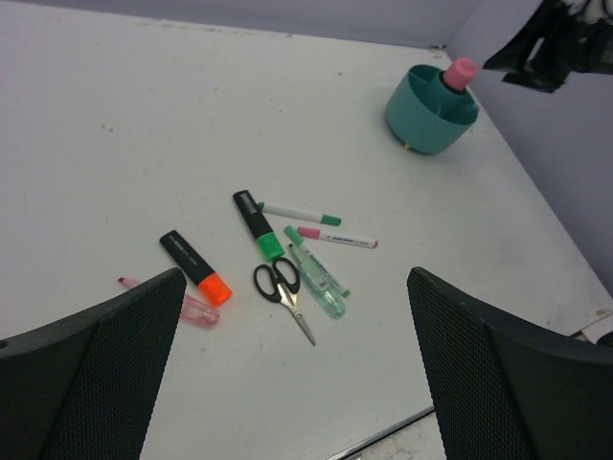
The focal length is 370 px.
What distance separates point (172, 168) from the camera?
a: 22.5 cm
b: 235.3 cm
c: 107.6 cm
d: 49.2 cm
=> d
Camera distance of point (516, 406)?
a: 7.4 cm
b: 13.0 cm
c: 23.0 cm
=> a
Give me the depth of point (180, 92).
a: 56.1 cm
b: 11.9 cm
c: 25.8 cm
d: 5.5 cm
=> a
how far away is point (331, 82) from the camera in this shot
a: 38.8 cm
b: 70.8 cm
c: 129.3 cm
=> b
Is point (210, 38) further away from the camera than point (277, 338)?
a: Yes
b: No
=> a
Let me know whether point (316, 130) is farther from the camera than 80 cm.
a: No
b: Yes
=> a
